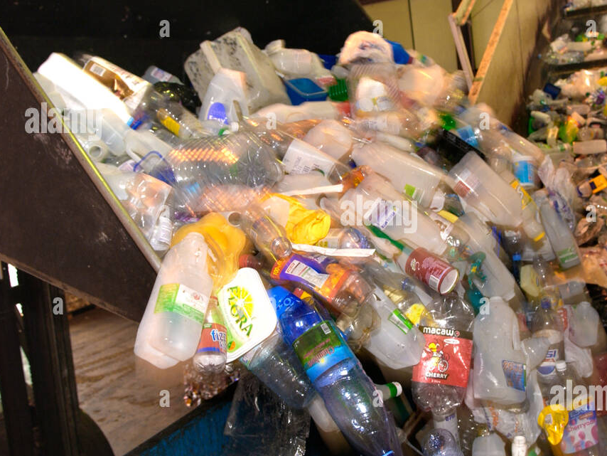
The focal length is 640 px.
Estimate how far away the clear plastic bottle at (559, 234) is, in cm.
310.2
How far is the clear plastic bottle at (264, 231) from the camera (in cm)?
201.4
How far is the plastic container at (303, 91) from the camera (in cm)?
326.8
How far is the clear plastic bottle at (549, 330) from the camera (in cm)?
251.6
